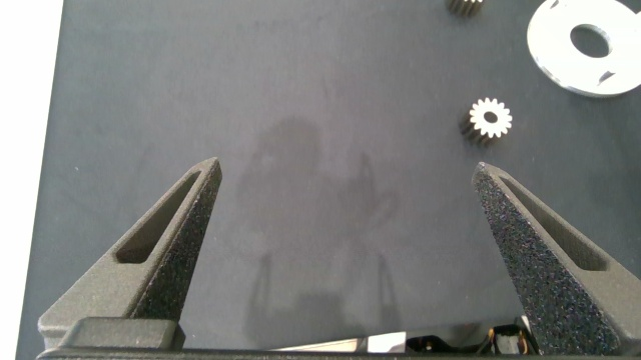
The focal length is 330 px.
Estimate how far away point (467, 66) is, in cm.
36.7
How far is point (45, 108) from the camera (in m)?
0.339
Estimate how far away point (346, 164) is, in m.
0.331
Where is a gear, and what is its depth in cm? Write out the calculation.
Pixel: (486, 125)
Edge pixels: (477, 141), (499, 103)
Apparent size = sqrt((499 - 477)^2 + (141 - 103)^2) = 44 px
Real size ≈ 4.4 cm
Distance = focal length * real size / apparent size = 330 * 4.4 / 44 = 33.0 cm
